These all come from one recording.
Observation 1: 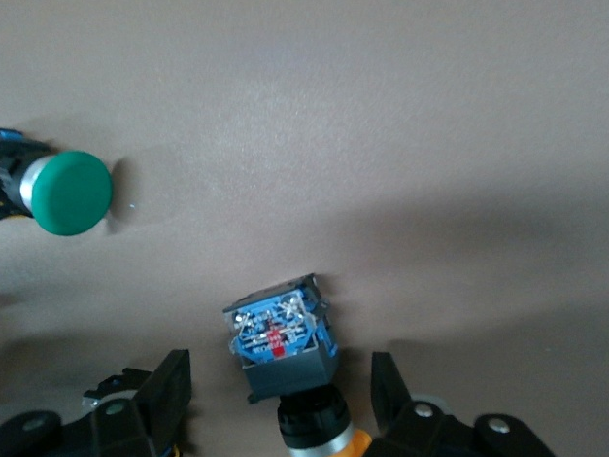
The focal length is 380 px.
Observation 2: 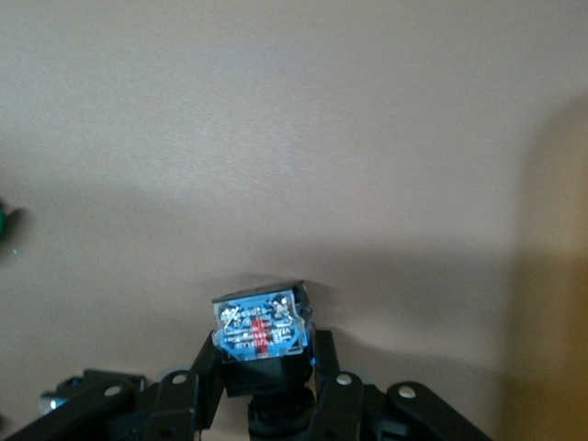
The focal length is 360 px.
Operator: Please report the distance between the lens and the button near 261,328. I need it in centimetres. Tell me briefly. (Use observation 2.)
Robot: About 13.2 cm.
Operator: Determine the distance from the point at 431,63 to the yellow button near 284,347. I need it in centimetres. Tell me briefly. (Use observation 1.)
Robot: Somewhere around 12.5 cm.
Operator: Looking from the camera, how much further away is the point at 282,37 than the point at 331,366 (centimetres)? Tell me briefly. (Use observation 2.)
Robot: 3.6 cm behind.
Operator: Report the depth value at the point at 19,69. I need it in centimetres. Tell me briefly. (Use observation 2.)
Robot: Estimated at 18.2 cm.
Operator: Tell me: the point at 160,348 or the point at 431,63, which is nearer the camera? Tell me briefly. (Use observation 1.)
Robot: The nearer one is the point at 431,63.
